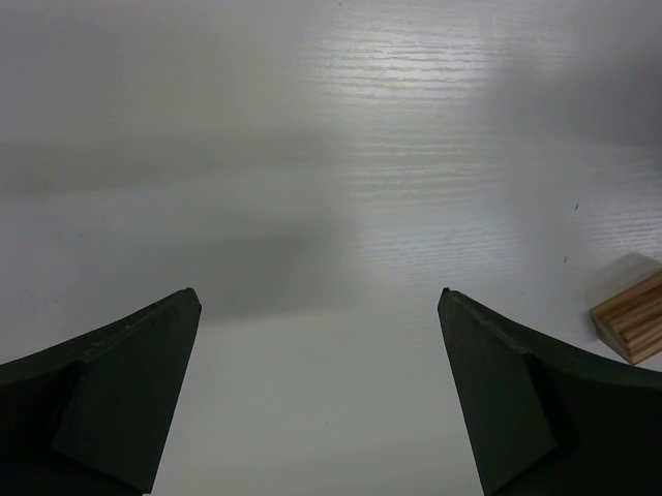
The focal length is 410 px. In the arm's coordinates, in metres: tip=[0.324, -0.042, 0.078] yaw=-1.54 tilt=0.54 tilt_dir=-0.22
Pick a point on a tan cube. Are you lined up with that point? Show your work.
Tan cube: pixel (628, 319)
Going straight down, the gripper lands at: (301, 237)
Offset right in the image ~ 0.200 m
Offset up in the image ~ -0.061 m
Image right, in the arm's axes = (cos(yaw), sin(yaw)) = (cos(-1.54), sin(-1.54)) = (0.031, -1.000)
Image up, in the arm's axes = (-sin(yaw), cos(yaw)) = (1.000, 0.031)
Move = offset right * image right + offset up * image up = 0.200 * (0.031, -1.000) + (-0.061) * (1.000, 0.031) = (-0.055, -0.202) m
New position = tip + move = (0.324, -0.042) + (-0.055, -0.202) = (0.269, -0.244) m
Length of the move = sqrt((-0.055)**2 + (-0.202)**2) = 0.209 m
Lined up (within 0.02 m)? 0.209 >= 0.02, so no
